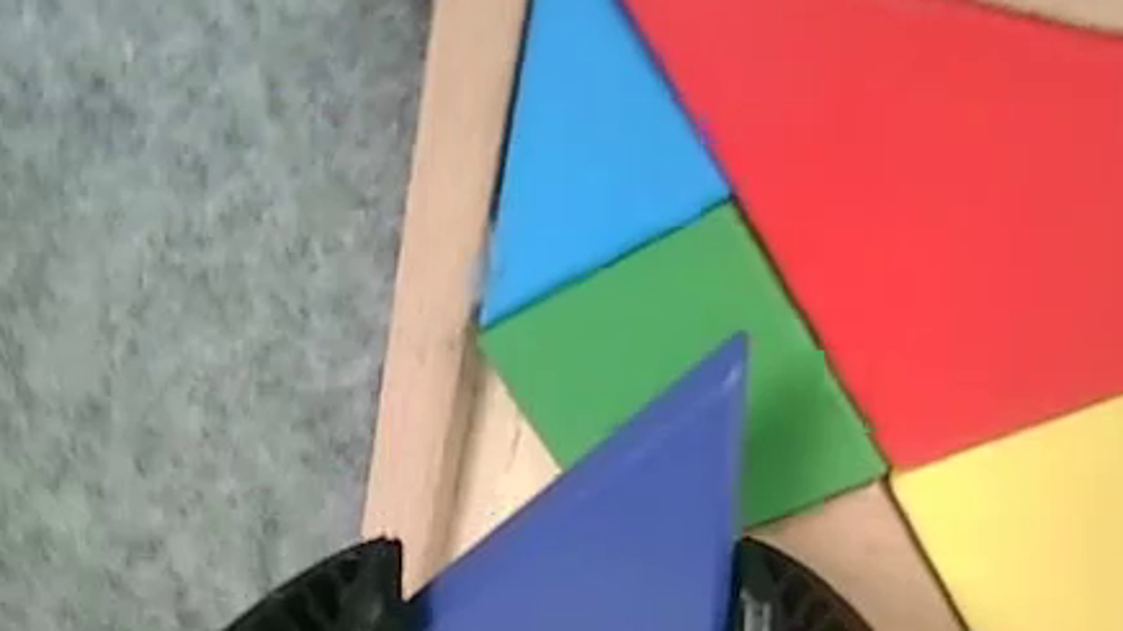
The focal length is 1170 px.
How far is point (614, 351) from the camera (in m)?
0.141
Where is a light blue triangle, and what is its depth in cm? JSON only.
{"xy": [606, 166], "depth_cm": 13.1}
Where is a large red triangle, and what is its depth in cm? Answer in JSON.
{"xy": [1018, 217], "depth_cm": 12.2}
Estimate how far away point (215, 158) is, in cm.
15.0
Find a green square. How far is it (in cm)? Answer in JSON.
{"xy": [601, 346], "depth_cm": 14.1}
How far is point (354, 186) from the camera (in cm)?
14.8
